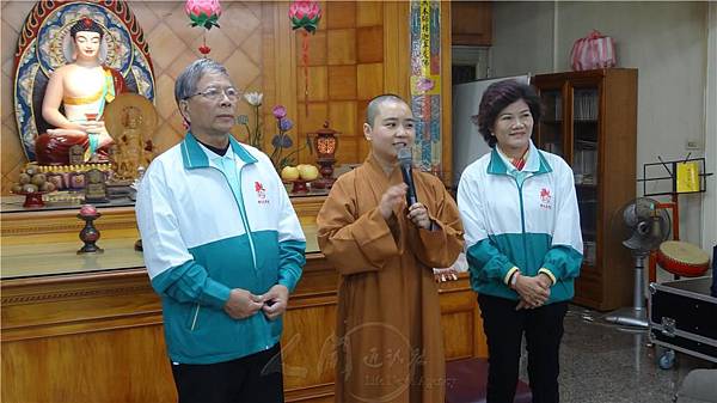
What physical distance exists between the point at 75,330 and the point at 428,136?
332 centimetres

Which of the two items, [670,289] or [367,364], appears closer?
[367,364]

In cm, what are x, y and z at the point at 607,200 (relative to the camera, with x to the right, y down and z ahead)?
(186, -1, 544)

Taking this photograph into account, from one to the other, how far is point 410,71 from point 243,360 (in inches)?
149

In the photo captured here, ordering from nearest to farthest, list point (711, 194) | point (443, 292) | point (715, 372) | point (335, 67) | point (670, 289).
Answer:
point (715, 372), point (443, 292), point (670, 289), point (711, 194), point (335, 67)

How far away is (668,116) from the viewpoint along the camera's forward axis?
17.4 feet

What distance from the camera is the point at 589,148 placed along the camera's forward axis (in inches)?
224

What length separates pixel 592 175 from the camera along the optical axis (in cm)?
566

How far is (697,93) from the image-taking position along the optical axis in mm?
5047

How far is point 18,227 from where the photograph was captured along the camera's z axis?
363 centimetres

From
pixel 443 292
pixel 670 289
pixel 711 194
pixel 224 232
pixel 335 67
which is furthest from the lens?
pixel 335 67

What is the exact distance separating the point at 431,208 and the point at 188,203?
754 millimetres

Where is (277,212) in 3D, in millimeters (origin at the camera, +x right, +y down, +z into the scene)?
(-231, 31, 2088)

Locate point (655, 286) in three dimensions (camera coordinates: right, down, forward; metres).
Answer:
(1.68, 0.48, 4.13)

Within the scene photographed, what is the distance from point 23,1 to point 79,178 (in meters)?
1.52

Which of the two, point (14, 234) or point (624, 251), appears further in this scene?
point (624, 251)

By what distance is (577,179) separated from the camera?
19.1 ft

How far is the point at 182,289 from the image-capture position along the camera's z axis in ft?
6.13

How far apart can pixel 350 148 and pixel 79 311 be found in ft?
11.6

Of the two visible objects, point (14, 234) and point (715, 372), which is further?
point (14, 234)

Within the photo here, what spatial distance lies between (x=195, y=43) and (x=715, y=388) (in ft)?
14.6

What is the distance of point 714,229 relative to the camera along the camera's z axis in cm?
487

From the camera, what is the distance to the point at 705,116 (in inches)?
195
